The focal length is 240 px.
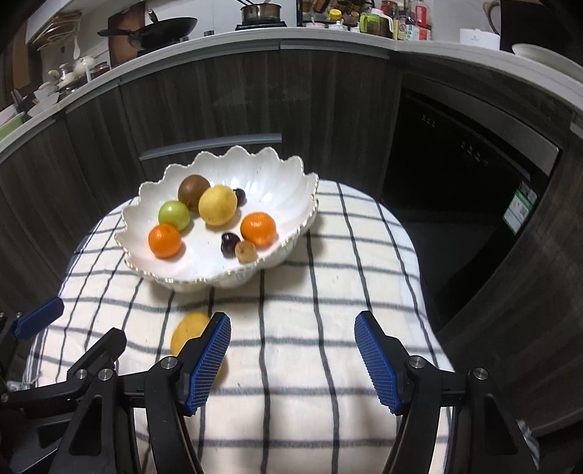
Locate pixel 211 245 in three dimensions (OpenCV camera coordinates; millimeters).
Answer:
(-110, 10, 312)

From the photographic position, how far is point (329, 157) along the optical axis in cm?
84.8

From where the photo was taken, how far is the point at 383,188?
878mm

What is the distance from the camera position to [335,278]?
10.94 inches

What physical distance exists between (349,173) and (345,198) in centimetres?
55.0

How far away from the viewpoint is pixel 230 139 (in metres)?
0.782

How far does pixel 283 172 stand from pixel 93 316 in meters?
0.362

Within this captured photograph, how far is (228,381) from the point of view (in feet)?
0.620

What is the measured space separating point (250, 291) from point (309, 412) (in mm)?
151

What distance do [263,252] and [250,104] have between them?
2.052ft

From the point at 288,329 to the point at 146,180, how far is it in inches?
37.24

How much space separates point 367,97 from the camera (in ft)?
2.226

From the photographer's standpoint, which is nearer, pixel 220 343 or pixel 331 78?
pixel 220 343

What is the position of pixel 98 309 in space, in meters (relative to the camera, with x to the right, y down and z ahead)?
(-0.270, 0.095, 0.234)

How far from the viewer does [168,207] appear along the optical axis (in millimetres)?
303

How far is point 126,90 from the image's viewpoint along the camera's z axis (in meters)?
0.576

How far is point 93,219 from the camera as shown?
879 mm

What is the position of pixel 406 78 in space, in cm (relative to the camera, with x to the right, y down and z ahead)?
(36.0, -51.0, 55.9)

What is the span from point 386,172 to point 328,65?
1.496 feet

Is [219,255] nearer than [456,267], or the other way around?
[219,255]

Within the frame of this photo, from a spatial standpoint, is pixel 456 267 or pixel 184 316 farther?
pixel 456 267

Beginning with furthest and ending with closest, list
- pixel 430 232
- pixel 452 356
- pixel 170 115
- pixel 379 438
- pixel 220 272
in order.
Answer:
pixel 170 115 → pixel 430 232 → pixel 452 356 → pixel 220 272 → pixel 379 438

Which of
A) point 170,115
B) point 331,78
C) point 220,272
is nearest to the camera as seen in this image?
point 220,272
